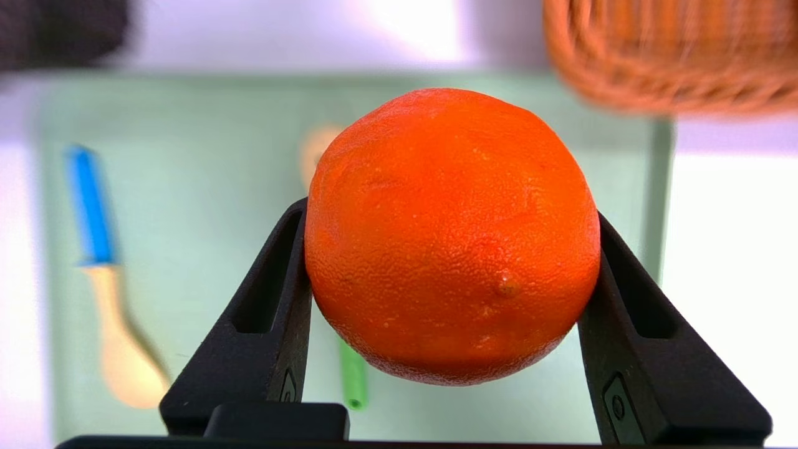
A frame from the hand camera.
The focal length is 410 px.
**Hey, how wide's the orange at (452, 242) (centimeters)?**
Approximately 6.0 centimeters

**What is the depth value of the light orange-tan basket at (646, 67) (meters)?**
Approximately 0.148 meters

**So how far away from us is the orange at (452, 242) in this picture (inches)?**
Approximately 2.7 inches

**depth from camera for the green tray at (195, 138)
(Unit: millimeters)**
Approximately 255 millimeters

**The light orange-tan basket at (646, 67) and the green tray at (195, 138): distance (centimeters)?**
Approximately 24.6 centimeters

